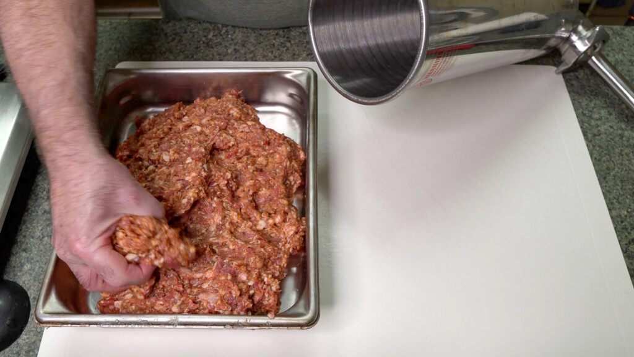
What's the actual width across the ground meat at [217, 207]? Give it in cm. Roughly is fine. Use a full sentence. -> The true width of the ground meat at [217, 207] is 20 cm.
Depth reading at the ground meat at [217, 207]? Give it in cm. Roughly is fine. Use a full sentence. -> Along the camera's viewing axis, the ground meat at [217, 207] is 68 cm out.
